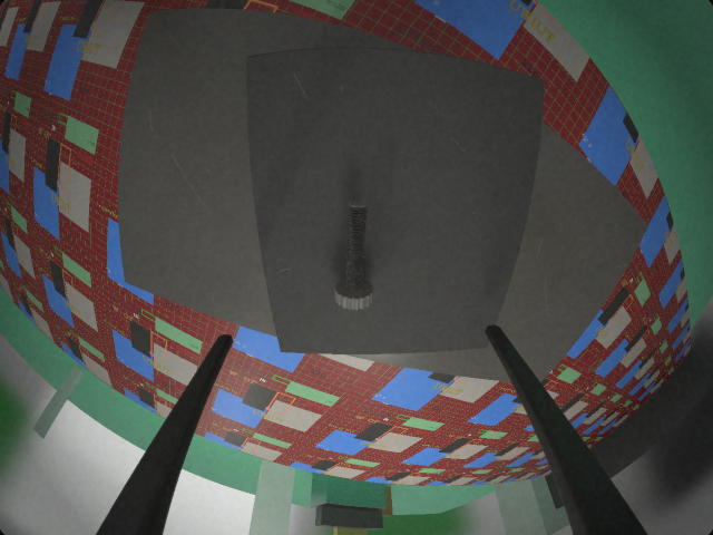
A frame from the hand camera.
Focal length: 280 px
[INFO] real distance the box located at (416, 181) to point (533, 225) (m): 0.144
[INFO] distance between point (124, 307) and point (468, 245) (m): 0.312
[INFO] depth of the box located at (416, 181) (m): 0.089
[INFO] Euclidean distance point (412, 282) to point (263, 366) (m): 0.199
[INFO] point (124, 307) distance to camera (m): 0.214
